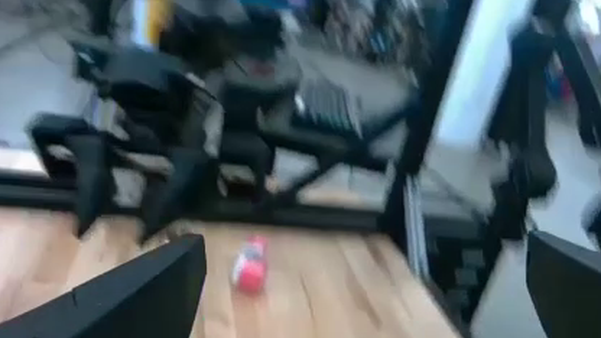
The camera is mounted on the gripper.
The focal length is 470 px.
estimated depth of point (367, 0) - 14 feet
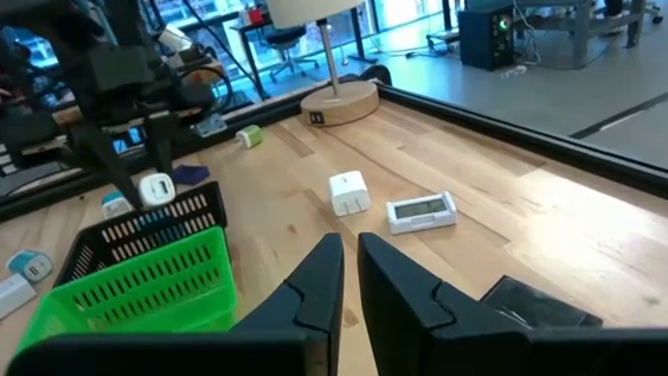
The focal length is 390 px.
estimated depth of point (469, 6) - 11 feet
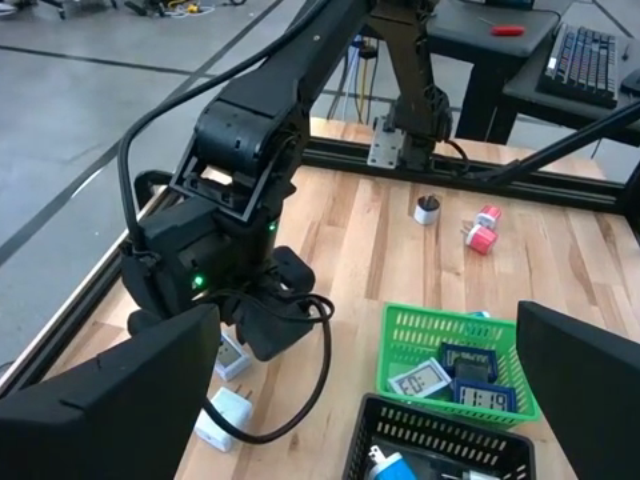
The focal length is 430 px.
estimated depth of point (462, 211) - 2 feet
